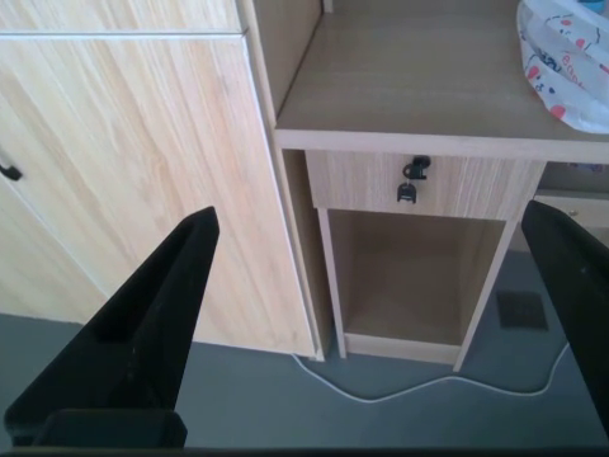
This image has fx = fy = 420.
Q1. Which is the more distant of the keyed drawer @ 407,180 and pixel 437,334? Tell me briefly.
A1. Pixel 437,334, it's more distant.

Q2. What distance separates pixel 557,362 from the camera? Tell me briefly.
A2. I'd estimate 92.1 cm.

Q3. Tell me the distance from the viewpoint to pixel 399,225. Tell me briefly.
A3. Maybe 106.3 cm.

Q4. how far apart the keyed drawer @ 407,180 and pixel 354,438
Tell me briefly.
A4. Around 63.1 cm.

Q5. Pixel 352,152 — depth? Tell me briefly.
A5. Depth: 50.9 cm.

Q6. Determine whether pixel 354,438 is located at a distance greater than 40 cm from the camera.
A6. yes

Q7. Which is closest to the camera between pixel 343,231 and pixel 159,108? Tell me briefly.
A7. Pixel 159,108 sits closer.

